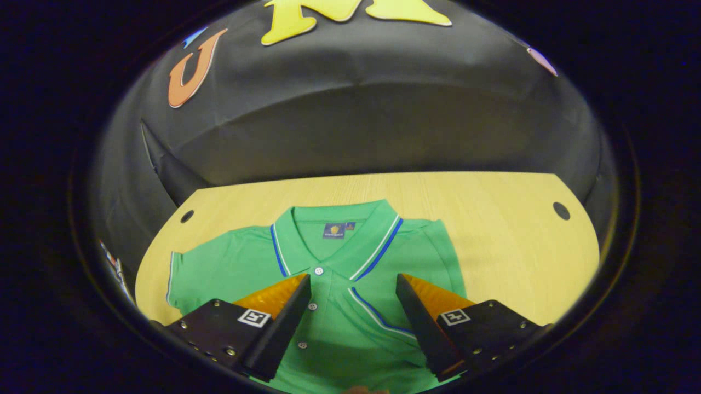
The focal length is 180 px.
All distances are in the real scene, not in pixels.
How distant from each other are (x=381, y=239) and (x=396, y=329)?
11.7 cm

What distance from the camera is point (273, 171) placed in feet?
1.197

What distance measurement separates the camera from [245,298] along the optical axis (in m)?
0.084

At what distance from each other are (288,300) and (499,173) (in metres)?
0.422

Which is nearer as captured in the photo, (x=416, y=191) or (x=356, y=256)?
(x=356, y=256)

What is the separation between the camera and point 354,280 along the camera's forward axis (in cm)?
16.4

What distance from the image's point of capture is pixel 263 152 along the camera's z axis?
0.328m

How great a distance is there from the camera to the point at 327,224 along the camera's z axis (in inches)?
9.42

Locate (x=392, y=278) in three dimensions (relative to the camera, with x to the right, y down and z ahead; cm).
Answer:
(4.2, 8.9, 16.0)

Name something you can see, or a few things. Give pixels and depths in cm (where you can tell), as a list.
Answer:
- wooden tabletop [503, 230]
- green polo shirt [328, 284]: 16.2 cm

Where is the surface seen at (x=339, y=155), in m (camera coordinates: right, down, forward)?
(-0.023, -0.099, 0.321)

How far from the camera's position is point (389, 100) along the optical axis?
9.12 inches

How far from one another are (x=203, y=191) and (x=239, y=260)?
42.3cm

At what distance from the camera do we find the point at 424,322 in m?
0.071

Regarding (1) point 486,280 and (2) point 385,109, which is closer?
(1) point 486,280

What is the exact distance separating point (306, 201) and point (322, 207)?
1.89 inches

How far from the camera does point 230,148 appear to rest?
322 mm

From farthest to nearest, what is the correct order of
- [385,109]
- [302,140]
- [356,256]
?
[302,140]
[385,109]
[356,256]
